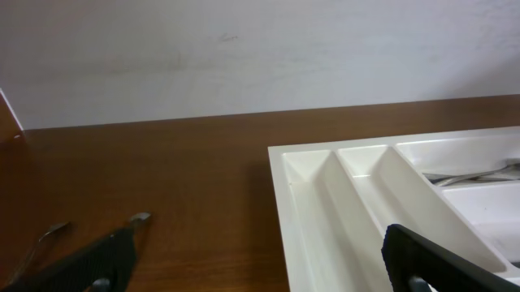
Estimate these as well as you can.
Measured left/right from the fingertips, the utensil at 57,227 sits 261 millimeters left.
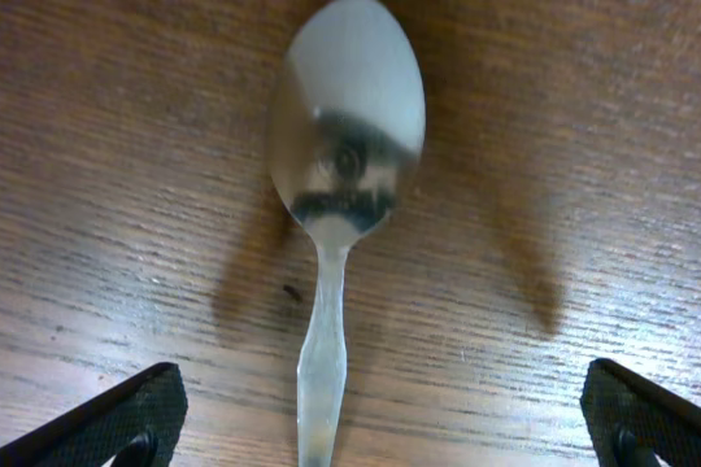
Measured left/right from the fingertips, the spoon at 349,104 sits 6 millimeters left.
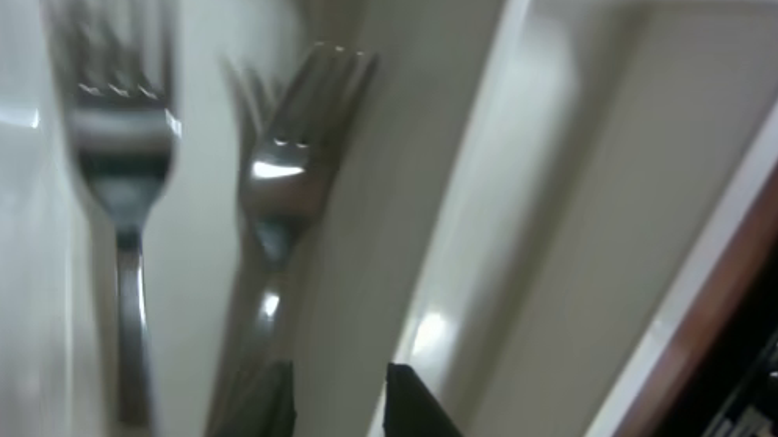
Measured left/right from the fingertips, the slim metal handle at 132,343 sits 67 millimeters left.
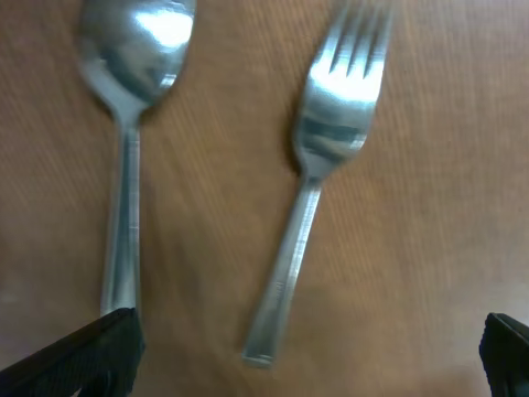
Measured left/right from the fingertips, the metal fork at 342,89 sits 13 millimeters right.
